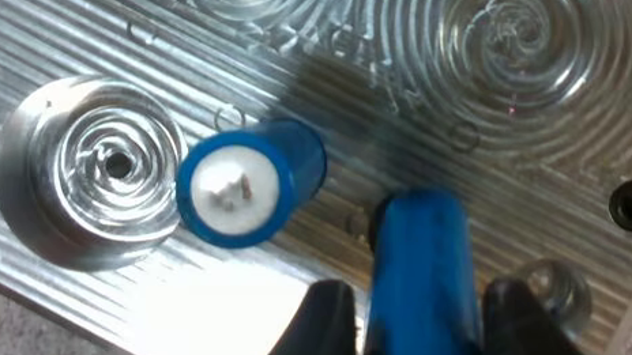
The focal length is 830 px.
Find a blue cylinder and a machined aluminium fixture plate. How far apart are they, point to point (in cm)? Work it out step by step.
Blue cylinder: at (244, 178), depth: about 12.5 cm
Machined aluminium fixture plate: at (495, 18), depth: about 16.9 cm
Offset in the image plane: about 5.3 cm
Depth offset = 16.9 - 12.5 = 4.4 cm
Straight-line distance = sqrt(offset in the image plane^2 + depth offset^2) = sqrt(5.3^2 + 4.4^2) = 6.9 cm
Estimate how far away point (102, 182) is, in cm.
17.5
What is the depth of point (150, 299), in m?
0.174
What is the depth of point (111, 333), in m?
0.175
